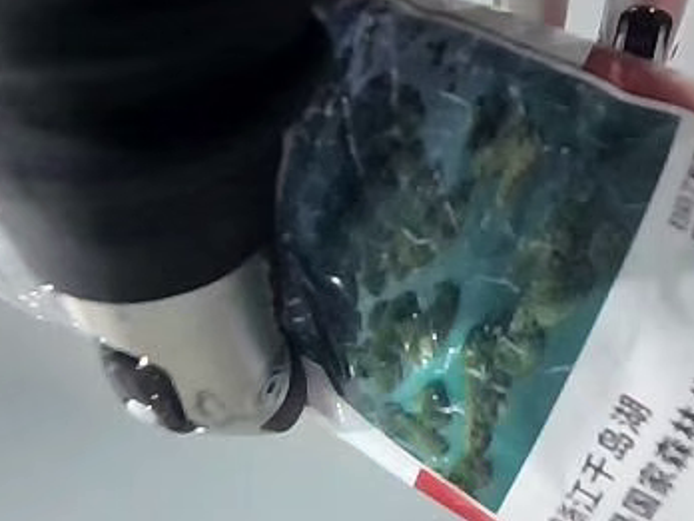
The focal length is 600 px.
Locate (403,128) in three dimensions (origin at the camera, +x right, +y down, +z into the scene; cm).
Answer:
(0.7, -1.7, 7.4)

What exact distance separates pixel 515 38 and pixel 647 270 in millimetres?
35

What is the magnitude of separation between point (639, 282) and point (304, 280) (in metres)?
0.041

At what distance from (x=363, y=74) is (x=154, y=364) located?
4.4 centimetres

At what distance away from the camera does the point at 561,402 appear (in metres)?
0.069

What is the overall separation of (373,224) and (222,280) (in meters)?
0.019

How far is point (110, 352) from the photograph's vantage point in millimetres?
77

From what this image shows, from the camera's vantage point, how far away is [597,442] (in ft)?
0.227

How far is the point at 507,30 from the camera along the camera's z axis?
0.077m

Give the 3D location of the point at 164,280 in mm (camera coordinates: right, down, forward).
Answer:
(-19, 2, 67)

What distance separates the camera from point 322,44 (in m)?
0.060

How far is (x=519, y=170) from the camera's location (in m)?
0.068

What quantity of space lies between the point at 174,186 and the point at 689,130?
5.8 centimetres

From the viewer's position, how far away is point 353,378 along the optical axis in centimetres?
8.4

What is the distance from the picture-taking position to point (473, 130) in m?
0.071

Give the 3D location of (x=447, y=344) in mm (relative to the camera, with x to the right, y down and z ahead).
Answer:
(13, 10, 74)

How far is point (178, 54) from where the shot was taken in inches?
1.95
